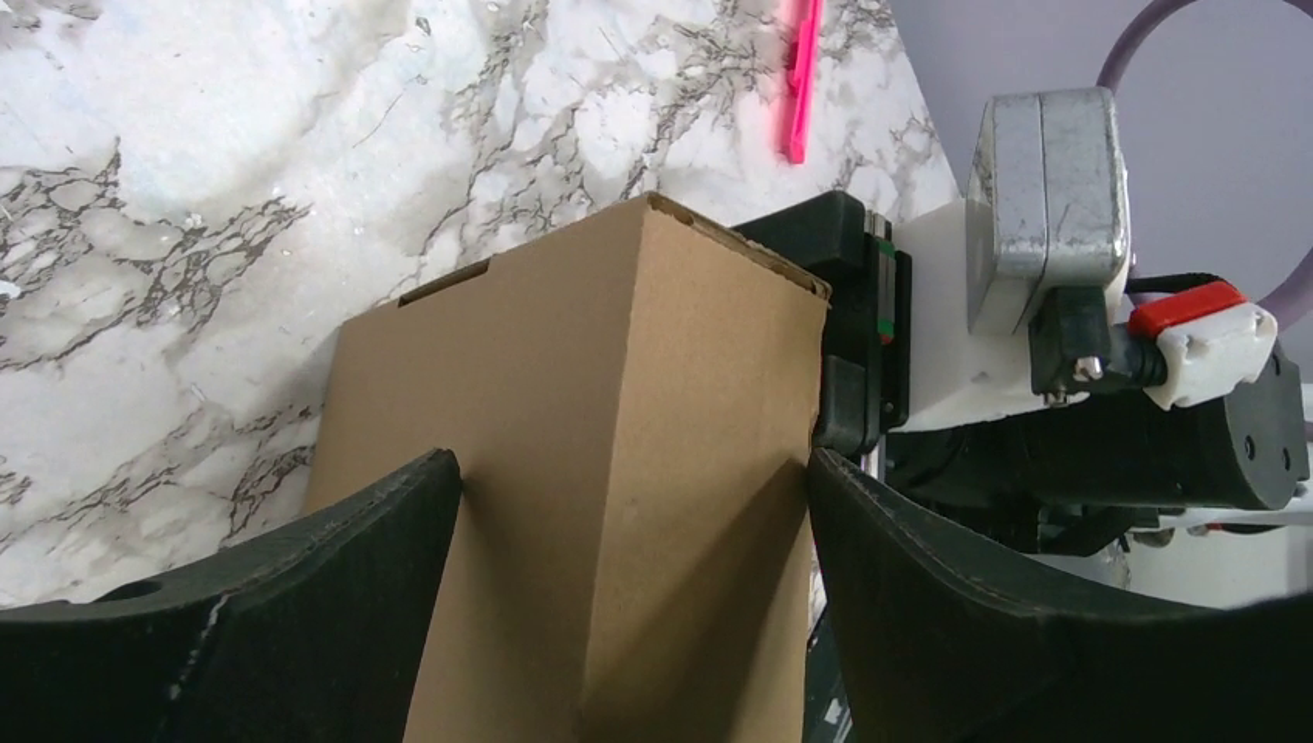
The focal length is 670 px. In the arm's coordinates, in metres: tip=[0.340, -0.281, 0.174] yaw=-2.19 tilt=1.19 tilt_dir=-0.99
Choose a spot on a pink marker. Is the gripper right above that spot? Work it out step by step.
Pink marker: at (802, 78)
Going straight down, the gripper lands at: (630, 463)
Error right in the picture: about 0.273 m
Error up in the picture: about 0.287 m
Picture right, in the arm's axes = (cos(yaw), sin(yaw)) = (cos(-2.19), sin(-2.19)) = (-0.580, -0.814)
Picture up, in the arm's axes = (-sin(yaw), cos(yaw)) = (0.814, -0.580)
Move = error right * picture right + error up * picture up = 0.273 * (-0.580, -0.814) + 0.287 * (0.814, -0.580) = (0.075, -0.389) m
New position = tip + move = (0.340, -0.281) + (0.075, -0.389) = (0.415, -0.670) m
Distance to move = sqrt(0.075^2 + (-0.389)^2) = 0.396 m
Lined up (within 0.02 m)? 0.396 >= 0.02, so no
